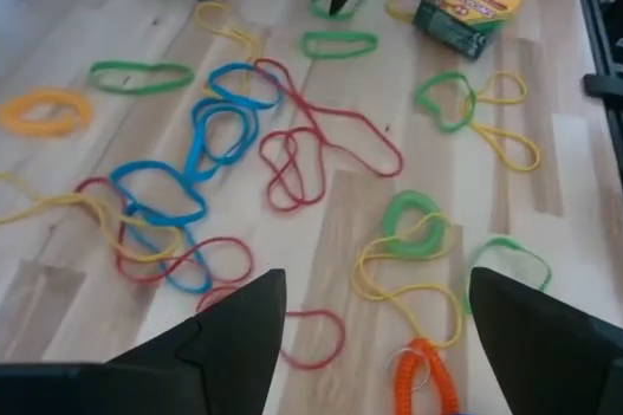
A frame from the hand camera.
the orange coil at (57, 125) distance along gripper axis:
18.4 centimetres.
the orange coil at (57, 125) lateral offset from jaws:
Left 22.2 centimetres.
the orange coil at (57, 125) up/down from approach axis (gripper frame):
Up 2.3 centimetres.
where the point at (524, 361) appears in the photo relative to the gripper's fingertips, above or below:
Below.
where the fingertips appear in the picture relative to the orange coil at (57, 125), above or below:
Below.
